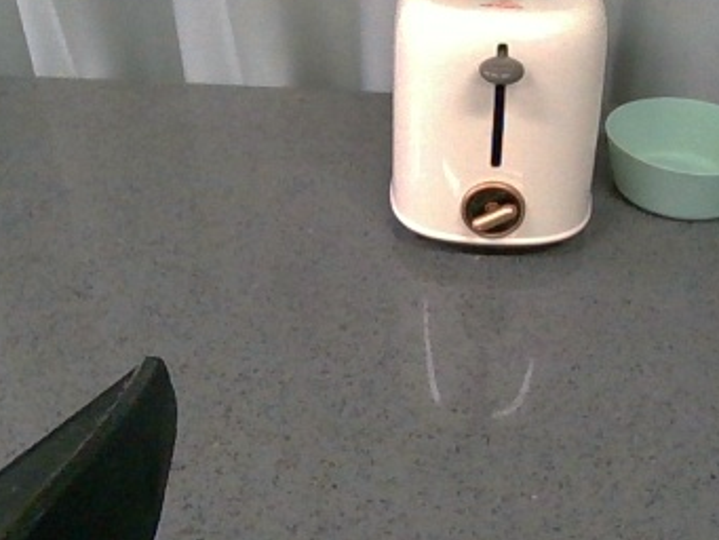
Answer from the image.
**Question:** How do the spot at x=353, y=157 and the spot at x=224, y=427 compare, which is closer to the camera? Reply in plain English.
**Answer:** The spot at x=224, y=427 is the nearer one.

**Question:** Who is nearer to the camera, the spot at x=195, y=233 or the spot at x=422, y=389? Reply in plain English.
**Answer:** It's the spot at x=422, y=389.

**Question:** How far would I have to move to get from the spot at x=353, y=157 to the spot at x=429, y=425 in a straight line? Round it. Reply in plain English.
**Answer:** That's roughly 0.30m.

